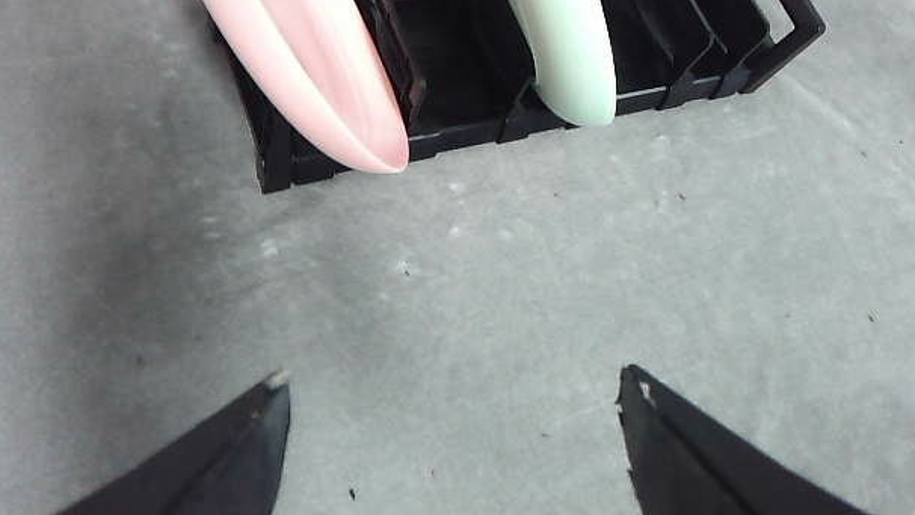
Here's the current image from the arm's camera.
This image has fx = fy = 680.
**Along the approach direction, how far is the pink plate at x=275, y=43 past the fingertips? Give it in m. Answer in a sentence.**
In the pointing direction, the distance still to close between the jaws and the pink plate at x=275, y=43 is 0.165 metres.

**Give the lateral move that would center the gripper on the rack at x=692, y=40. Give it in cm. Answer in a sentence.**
To line the gripper up with the rack at x=692, y=40, it needs to move 15.9 centimetres right.

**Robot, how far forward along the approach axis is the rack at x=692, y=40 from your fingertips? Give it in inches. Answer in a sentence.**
The approach depth from the fingertips to the rack at x=692, y=40 is about 14.9 inches.

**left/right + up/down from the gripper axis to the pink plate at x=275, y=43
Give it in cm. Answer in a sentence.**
To line the gripper up with the pink plate at x=275, y=43 in its own frame, it should move 7.0 centimetres left and 4.5 centimetres up.

